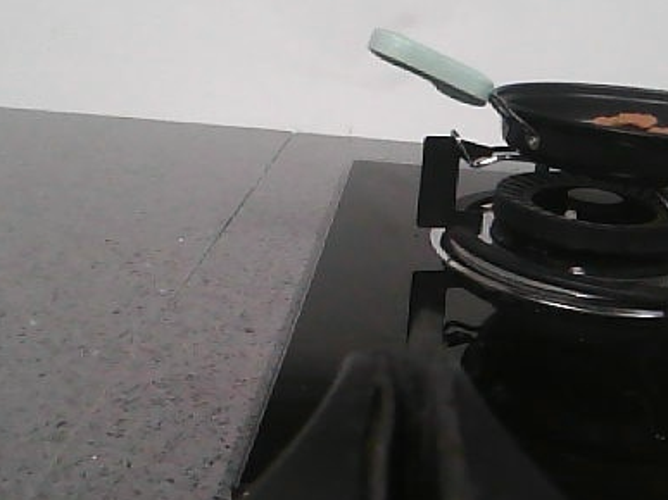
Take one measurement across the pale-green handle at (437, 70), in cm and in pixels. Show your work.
Real size ~ 6.4 cm
Endpoints: (369, 38), (490, 96)
Size in pixels = sqrt((490 - 369)**2 + (96 - 38)**2) = 134 px
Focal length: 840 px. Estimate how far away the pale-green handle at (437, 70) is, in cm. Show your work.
Depth = focal length * real size / size in pixels = 840 * 6.4 / 134 = 40.1 cm
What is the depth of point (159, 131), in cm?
69.8
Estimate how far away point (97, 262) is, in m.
0.429
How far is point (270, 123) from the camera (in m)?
0.740
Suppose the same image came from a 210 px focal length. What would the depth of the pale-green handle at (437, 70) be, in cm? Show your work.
Depth = focal length * real size / size in pixels = 210 * 6.4 / 134 = 10.0 cm
